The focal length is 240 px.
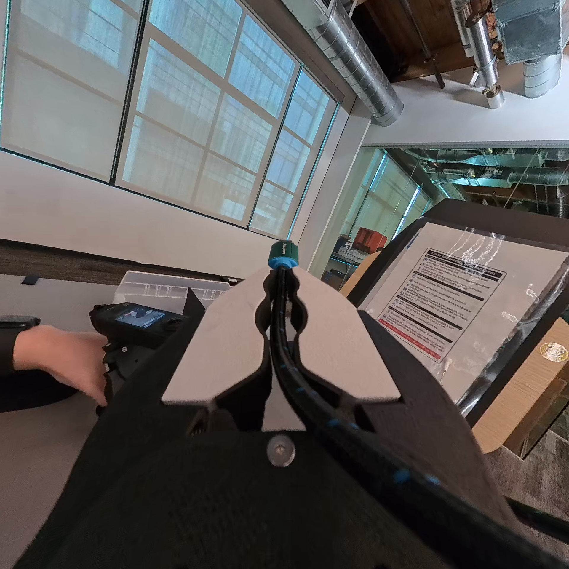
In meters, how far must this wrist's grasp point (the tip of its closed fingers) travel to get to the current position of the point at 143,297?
0.51

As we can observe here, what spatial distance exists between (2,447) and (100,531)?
0.36 meters

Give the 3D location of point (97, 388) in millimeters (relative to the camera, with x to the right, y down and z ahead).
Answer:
(-218, 121, 277)

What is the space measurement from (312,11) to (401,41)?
159.3cm

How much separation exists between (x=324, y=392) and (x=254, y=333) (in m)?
0.03

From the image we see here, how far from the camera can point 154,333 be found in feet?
0.80

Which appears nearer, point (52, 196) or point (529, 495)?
point (529, 495)

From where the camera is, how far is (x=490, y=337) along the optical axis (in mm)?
355

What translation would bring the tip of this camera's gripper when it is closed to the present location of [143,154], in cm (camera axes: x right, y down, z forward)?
(-138.9, -127.2, 221.0)

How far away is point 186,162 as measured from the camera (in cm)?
259.4

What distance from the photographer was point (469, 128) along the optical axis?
2385 mm

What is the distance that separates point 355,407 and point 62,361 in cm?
34.6

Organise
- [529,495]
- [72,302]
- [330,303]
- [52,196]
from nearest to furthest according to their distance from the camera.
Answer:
[330,303] → [72,302] → [529,495] → [52,196]

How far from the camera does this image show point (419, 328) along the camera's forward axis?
41.7 centimetres

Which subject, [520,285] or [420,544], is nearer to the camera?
[420,544]

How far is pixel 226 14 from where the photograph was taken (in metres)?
2.28

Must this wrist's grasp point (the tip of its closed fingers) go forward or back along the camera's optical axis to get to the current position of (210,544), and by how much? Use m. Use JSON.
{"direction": "back", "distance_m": 0.106}

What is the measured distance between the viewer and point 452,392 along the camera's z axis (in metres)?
0.35

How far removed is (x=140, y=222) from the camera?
251.1 cm

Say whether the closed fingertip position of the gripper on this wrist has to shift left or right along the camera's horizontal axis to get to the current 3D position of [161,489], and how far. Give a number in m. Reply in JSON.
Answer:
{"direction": "left", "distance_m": 0.022}

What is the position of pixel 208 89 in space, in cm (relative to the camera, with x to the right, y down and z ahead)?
(-77.8, -199.8, 245.2)

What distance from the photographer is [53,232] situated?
2.15m

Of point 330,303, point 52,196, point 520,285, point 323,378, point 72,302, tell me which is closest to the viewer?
point 323,378

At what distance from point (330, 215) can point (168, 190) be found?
2.10 metres

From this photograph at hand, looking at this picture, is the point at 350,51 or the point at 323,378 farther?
the point at 350,51

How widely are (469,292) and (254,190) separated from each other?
313.5 centimetres

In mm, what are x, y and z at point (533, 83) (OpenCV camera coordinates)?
(2033, -1641, 1948)
